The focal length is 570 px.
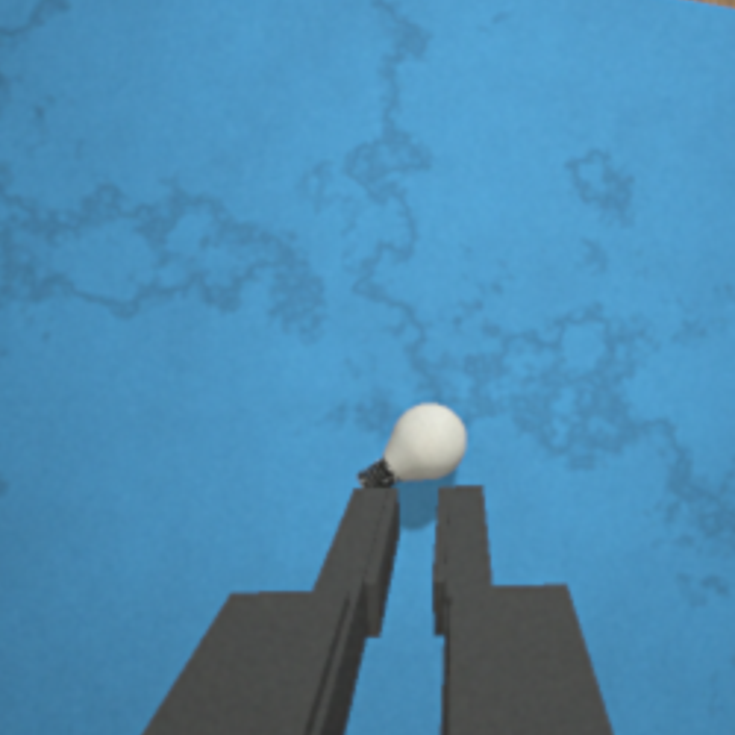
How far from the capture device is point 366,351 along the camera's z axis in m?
0.255

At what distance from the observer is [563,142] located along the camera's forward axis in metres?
0.253

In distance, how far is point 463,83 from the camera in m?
0.262

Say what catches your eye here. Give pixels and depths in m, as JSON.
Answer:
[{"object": "bulb", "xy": [418, 448], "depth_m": 0.218}]

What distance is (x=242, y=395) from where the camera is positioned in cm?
26.0
